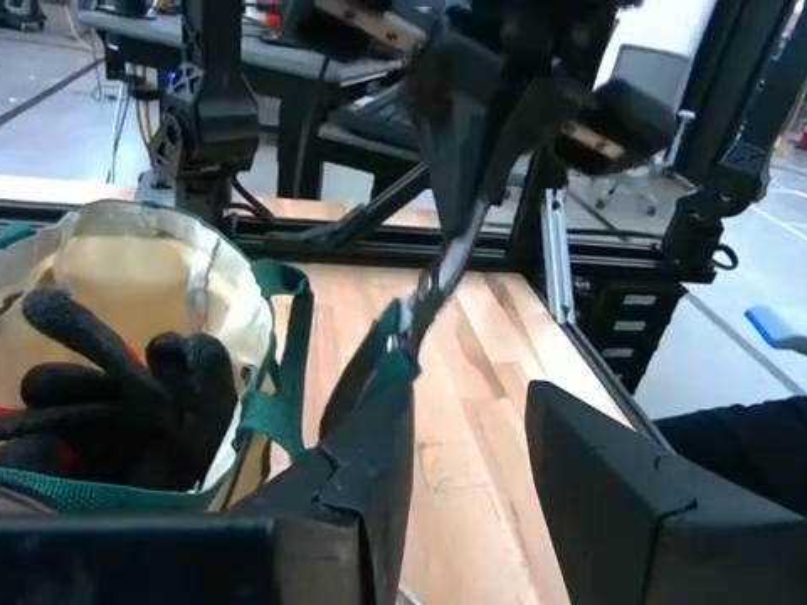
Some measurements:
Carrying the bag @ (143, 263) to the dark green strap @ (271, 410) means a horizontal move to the right in the frame.
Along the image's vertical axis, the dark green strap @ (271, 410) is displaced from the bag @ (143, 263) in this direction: down.
